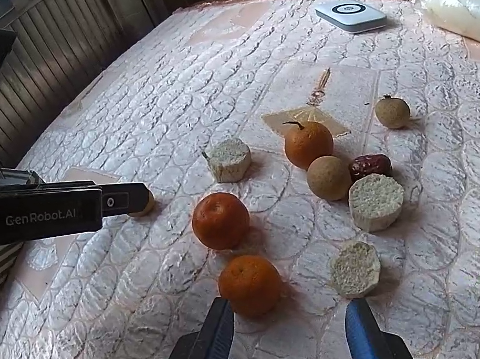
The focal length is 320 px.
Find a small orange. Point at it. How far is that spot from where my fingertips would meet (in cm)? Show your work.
Where the fingertips would meet: at (286, 314), depth ≈ 12.9 cm
Small orange: at (250, 282), depth ≈ 15.5 cm
Ahead = object depth - fingertip depth = 15.5 - 12.9 = 2.6 cm
Right of the fingertips ≈ -1.7 cm
Down from the fingertips ≈ -0.8 cm
Total distance = sqrt(ahead^2 + right^2 + down^2) = sqrt(2.6^2 + (-1.7)^2 + (-0.8)^2) = 3.2 cm
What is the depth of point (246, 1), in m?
0.476
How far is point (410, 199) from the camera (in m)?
0.188
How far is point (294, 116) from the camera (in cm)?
25.6
